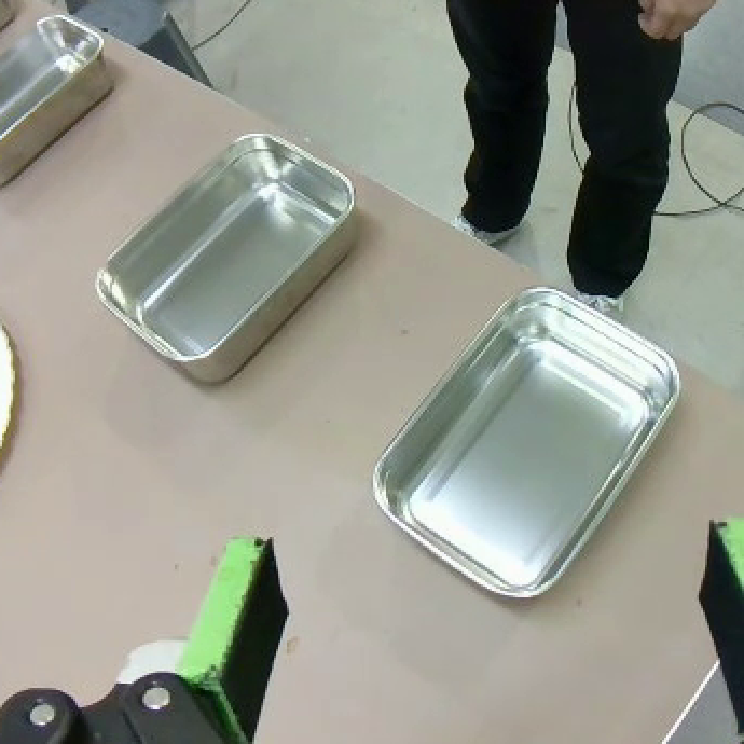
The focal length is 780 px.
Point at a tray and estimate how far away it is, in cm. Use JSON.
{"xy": [516, 458], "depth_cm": 51.5}
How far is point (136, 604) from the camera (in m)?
0.47
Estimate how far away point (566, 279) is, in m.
1.61
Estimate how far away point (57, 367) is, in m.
0.56
